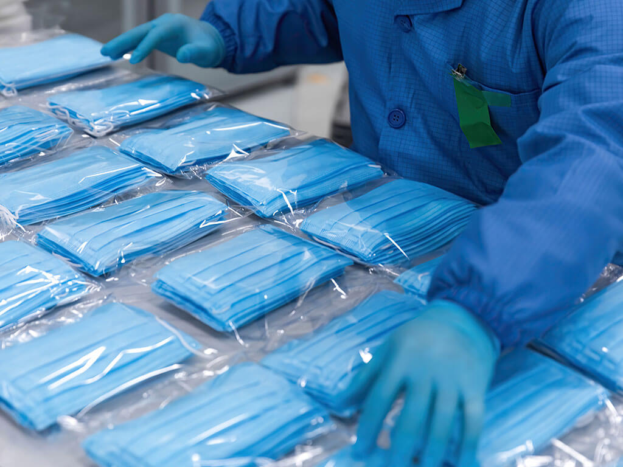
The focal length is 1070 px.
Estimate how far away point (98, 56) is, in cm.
134.5
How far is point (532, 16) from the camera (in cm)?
104.7
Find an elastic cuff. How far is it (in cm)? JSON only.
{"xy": [224, 34], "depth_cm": 135.4}
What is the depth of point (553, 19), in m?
1.012
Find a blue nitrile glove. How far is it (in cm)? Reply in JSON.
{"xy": [171, 41], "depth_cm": 134.3}
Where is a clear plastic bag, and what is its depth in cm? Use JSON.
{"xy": [199, 138], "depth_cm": 117.3}
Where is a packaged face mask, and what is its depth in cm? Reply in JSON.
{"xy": [247, 276], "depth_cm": 97.5}
